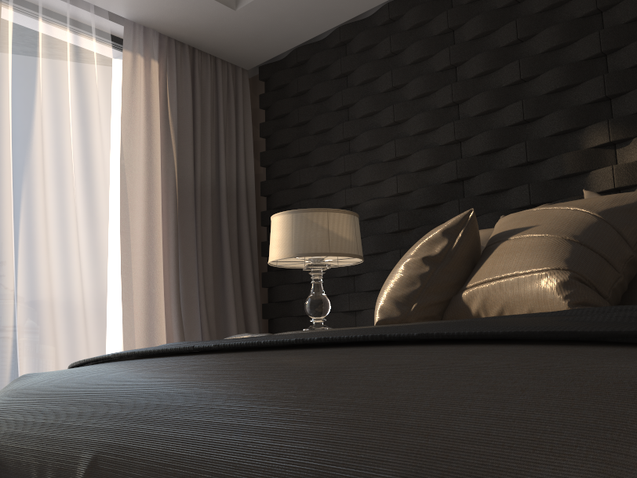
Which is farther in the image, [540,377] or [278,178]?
[278,178]

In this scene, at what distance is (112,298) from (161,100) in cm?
121

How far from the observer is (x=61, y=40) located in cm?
375

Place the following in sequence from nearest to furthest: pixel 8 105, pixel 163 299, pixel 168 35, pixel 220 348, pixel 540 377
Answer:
pixel 540 377
pixel 220 348
pixel 8 105
pixel 163 299
pixel 168 35

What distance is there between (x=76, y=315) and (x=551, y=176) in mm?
2427

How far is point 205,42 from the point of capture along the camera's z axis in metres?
4.37

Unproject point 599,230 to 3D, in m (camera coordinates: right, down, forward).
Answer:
(0.78, -0.02, 1.85)

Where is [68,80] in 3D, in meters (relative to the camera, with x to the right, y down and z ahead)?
(-1.29, -0.83, 3.74)

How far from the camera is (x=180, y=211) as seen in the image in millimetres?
4190

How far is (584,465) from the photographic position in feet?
1.91

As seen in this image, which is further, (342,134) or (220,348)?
(342,134)

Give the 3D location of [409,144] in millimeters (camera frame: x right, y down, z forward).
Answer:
(483, -502, 3643)

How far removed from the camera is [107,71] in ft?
13.0

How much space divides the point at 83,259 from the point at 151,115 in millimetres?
926

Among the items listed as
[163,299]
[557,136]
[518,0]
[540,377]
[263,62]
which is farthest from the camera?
[263,62]

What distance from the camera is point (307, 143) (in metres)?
4.27

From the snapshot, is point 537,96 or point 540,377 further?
point 537,96

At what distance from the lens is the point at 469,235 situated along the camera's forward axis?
6.76ft

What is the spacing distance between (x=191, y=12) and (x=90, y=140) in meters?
0.92

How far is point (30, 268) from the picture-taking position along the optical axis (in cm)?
350

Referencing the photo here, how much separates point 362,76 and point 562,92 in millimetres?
1292

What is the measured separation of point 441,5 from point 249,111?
5.42 feet

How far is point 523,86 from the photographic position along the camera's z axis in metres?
3.16
